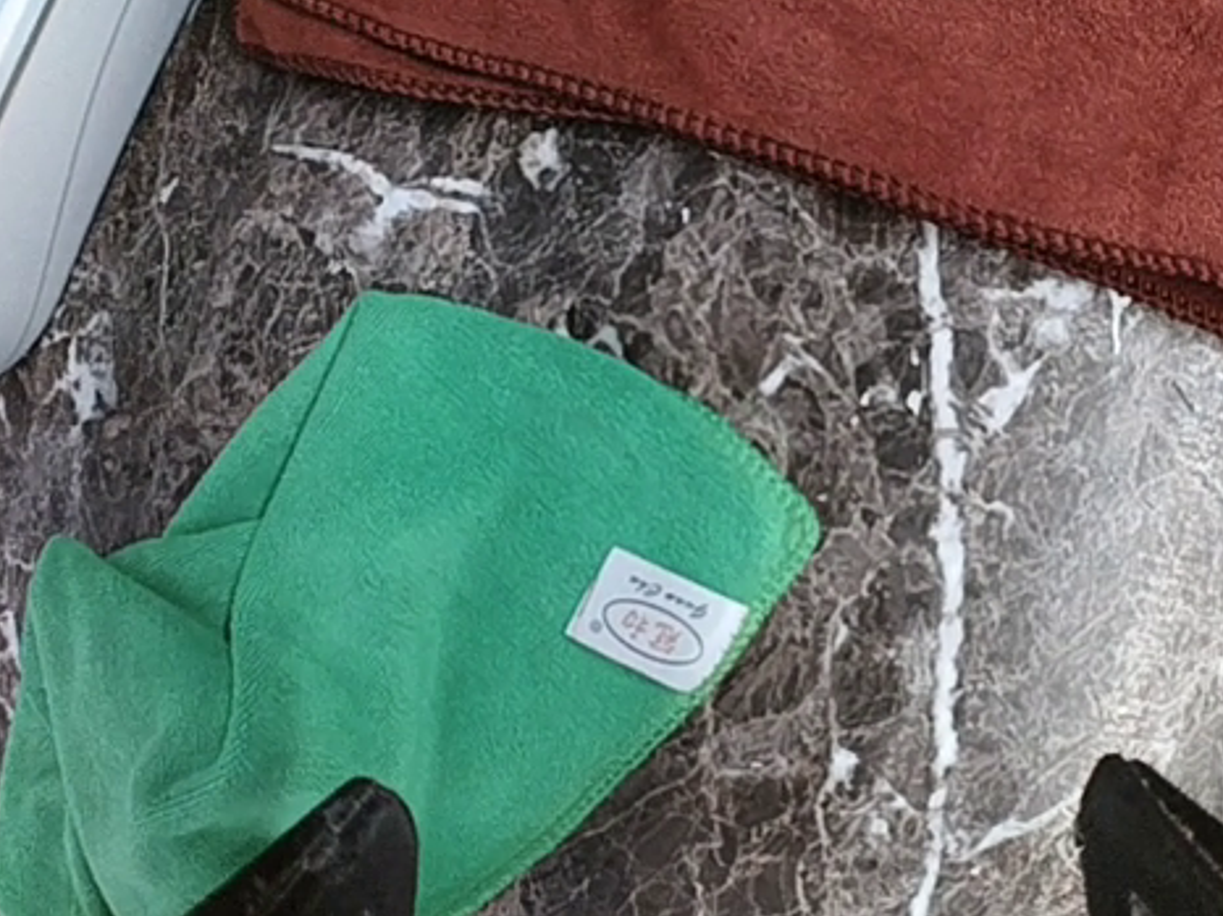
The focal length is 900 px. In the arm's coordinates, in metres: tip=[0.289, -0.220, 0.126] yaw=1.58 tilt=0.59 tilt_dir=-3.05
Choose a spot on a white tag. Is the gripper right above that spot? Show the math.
White tag: pixel (660, 620)
Spot straight below the gripper: (774, 660)
Error right in the image ≈ -0.026 m
Error up in the image ≈ 0.011 m
Image right, in the arm's axes = (cos(yaw), sin(yaw)) = (cos(1.58), sin(1.58)) = (-0.009, 1.000)
Image up, in the arm's axes = (-sin(yaw), cos(yaw)) = (-1.000, -0.009)
Move = error right × image right + error up × image up = -0.026 × (-0.009, 1.000) + 0.011 × (-1.000, -0.009) = (-0.011, -0.026) m
Target = tip + move = (0.289, -0.220) + (-0.011, -0.026) = (0.278, -0.246) m
Distance to move = √((-0.011)² + (-0.026)²) = 0.028 m
Lined up (within 0.02 m)? 0.028 ≥ 0.02, so no
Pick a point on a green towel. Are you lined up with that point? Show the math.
Green towel: pixel (413, 615)
Spot straight below the gripper: (774, 660)
Error right in the image ≈ -0.085 m
Error up in the image ≈ 0.011 m
Image right, in the arm's axes = (cos(yaw), sin(yaw)) = (cos(1.58), sin(1.58)) = (-0.009, 1.000)
Image up, in the arm's axes = (-sin(yaw), cos(yaw)) = (-1.000, -0.009)
Move = error right × image right + error up × image up = -0.085 × (-0.009, 1.000) + 0.011 × (-1.000, -0.009) = (-0.010, -0.085) m
Target = tip + move = (0.289, -0.220) + (-0.010, -0.085) = (0.279, -0.305) m
Distance to move = √((-0.010)² + (-0.085)²) = 0.086 m
Lined up (within 0.02 m)? 0.086 ≥ 0.02, so no
